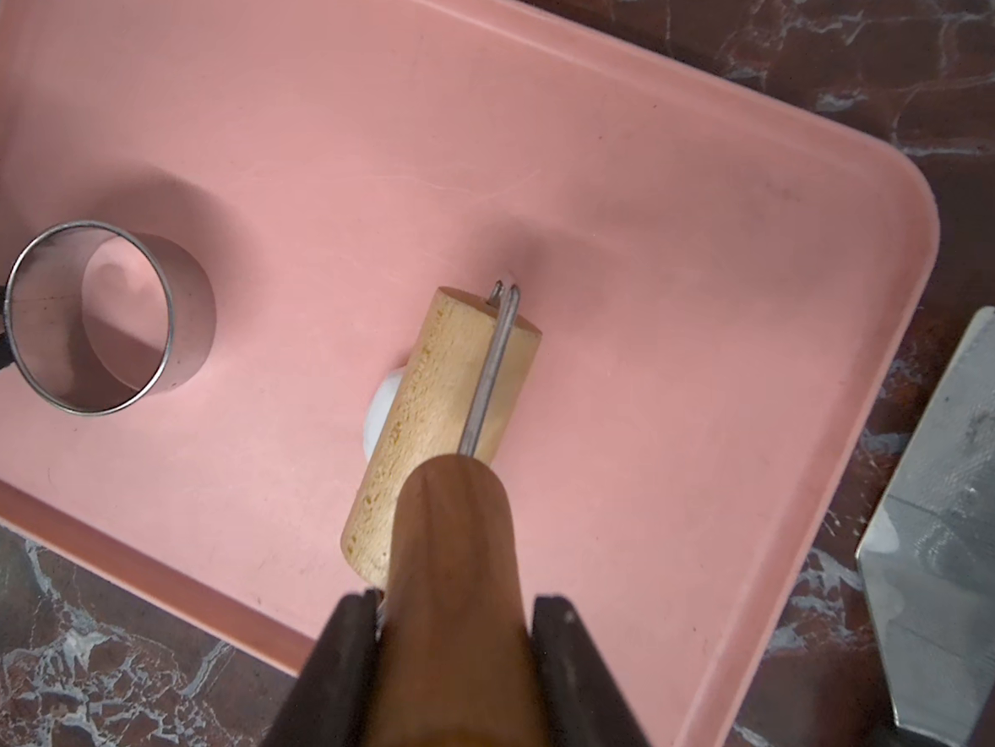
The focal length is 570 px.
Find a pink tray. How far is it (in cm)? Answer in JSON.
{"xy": [246, 89], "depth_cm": 24.1}
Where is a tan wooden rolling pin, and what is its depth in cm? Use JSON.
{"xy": [421, 434], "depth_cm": 18.4}
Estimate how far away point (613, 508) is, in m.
0.231
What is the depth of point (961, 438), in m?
0.209
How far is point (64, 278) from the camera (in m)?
0.243
